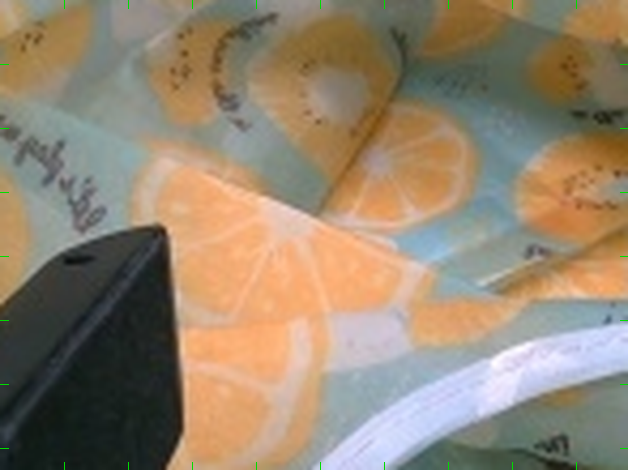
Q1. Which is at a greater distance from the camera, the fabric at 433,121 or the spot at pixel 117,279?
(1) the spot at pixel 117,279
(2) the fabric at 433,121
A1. (2)

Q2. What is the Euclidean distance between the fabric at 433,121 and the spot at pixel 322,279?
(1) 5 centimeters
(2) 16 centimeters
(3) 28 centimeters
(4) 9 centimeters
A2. (4)

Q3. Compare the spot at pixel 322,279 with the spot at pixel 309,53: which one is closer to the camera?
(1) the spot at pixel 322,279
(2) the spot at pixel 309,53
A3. (1)

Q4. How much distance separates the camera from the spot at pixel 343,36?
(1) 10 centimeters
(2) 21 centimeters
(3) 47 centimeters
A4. (2)

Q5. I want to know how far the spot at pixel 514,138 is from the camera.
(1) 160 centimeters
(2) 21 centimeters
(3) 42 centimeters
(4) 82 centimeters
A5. (2)

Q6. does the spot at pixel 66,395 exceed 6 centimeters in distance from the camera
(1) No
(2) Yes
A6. (2)

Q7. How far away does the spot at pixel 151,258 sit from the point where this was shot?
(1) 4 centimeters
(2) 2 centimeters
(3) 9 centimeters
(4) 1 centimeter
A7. (3)

